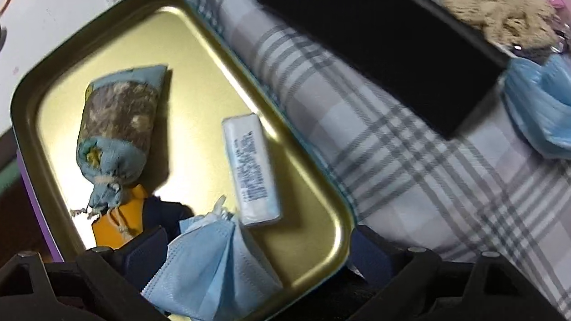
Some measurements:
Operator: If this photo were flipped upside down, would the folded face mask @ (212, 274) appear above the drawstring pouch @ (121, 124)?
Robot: yes
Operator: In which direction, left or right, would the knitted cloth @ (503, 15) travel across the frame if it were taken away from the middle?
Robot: right
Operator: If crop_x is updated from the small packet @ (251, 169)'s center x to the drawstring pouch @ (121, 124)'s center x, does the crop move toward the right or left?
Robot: left
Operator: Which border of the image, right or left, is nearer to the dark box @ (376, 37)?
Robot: right
